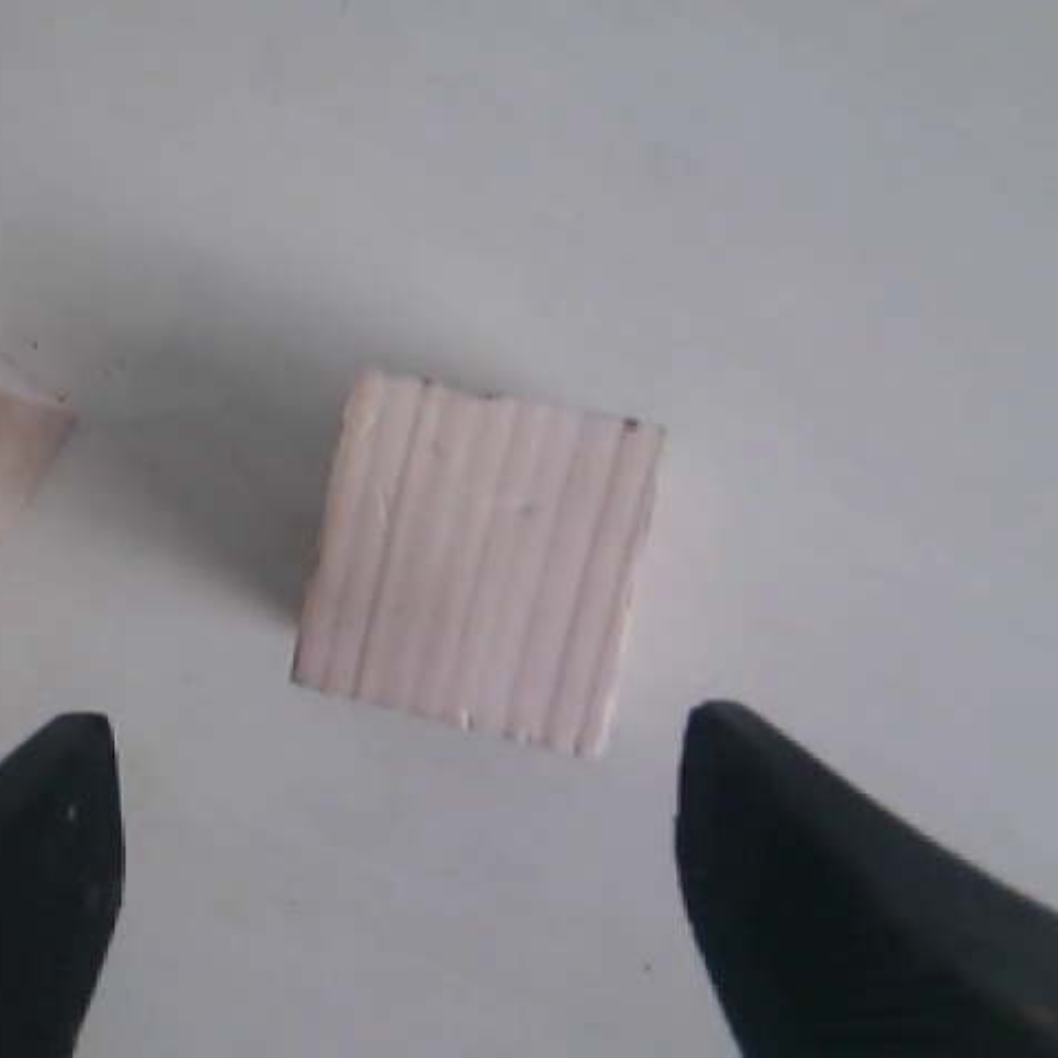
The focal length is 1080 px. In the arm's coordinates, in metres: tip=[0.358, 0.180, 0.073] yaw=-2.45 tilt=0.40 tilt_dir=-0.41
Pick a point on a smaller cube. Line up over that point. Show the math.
Smaller cube: pixel (483, 558)
Where the gripper would land: (445, 715)
Offset right in the picture ≈ 0.006 m
Offset up in the picture ≈ 0.024 m
Picture right, in the arm's axes = (cos(yaw), sin(yaw)) = (cos(-2.45), sin(-2.45)) = (-0.770, -0.638)
Picture up, in the arm's axes = (-sin(yaw), cos(yaw)) = (0.638, -0.770)
Move = offset right · picture right + offset up · picture up = 0.006 · (-0.770, -0.638) + 0.024 · (0.638, -0.770) = (0.011, -0.022) m
Target = tip + move = (0.358, 0.180) + (0.011, -0.022) = (0.369, 0.158) m
Distance to move = √(0.011² + (-0.022)²) = 0.025 m
Already lined up (within 0.02 m)? 0.025 ≥ 0.02, so no
